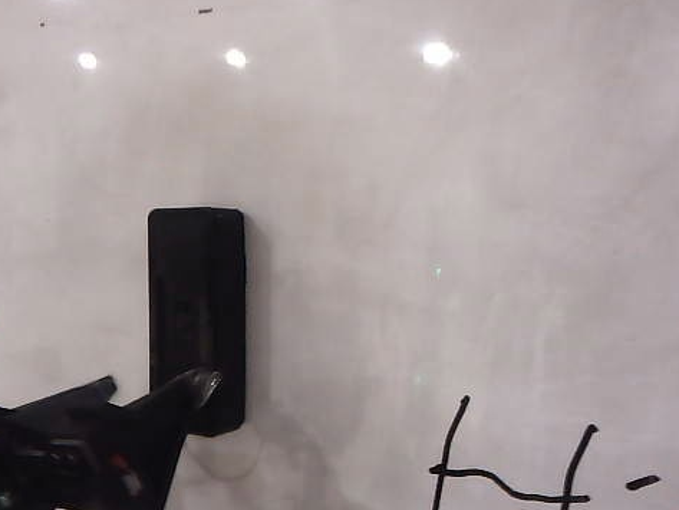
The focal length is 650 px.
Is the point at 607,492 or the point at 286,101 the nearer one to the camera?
the point at 607,492

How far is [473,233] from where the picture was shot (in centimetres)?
29.9

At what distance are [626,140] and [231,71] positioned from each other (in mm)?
203

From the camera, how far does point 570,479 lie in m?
0.282

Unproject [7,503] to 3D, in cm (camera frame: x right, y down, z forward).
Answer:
(-13.0, 9.7, 24.8)

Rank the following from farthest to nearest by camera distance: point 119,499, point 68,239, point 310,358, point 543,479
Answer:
1. point 68,239
2. point 310,358
3. point 543,479
4. point 119,499

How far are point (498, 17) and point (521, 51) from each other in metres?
0.018

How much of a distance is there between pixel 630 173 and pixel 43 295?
366mm

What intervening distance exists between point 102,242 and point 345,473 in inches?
8.24

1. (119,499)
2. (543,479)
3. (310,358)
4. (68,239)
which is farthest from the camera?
(68,239)

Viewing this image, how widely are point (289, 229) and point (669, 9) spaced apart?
0.193m

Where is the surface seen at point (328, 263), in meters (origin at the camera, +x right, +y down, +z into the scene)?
(-0.006, 0.004, 0.337)

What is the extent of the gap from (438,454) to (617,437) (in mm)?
80

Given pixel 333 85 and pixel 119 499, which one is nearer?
pixel 119 499

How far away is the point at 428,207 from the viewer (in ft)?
1.014

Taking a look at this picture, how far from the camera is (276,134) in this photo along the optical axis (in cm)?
34.7

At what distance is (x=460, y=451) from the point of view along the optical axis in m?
0.307

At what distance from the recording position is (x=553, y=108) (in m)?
0.281

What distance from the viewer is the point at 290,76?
34.2 cm

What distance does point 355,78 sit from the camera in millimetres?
324

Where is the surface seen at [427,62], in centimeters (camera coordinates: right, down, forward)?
(4.0, -8.8, 30.7)

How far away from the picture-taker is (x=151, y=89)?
386mm
